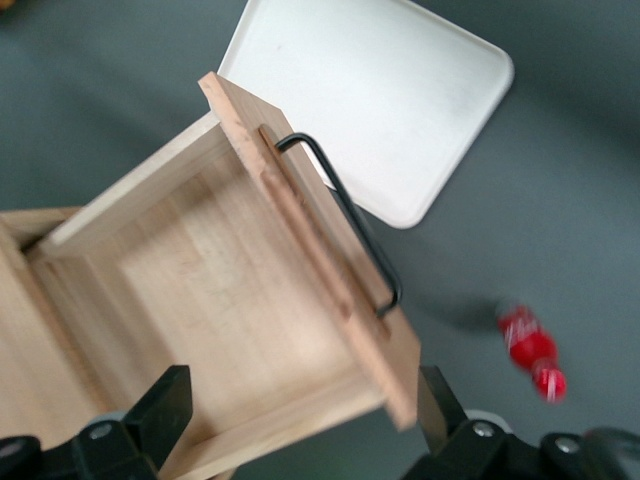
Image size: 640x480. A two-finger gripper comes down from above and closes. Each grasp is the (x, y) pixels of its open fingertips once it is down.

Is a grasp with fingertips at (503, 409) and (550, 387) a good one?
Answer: No

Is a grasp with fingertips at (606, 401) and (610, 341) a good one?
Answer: No

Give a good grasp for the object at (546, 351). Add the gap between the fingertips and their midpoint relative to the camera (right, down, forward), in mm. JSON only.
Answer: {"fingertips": [[518, 383], [566, 357]], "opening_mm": 58, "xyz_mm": [239, 143, 420]}

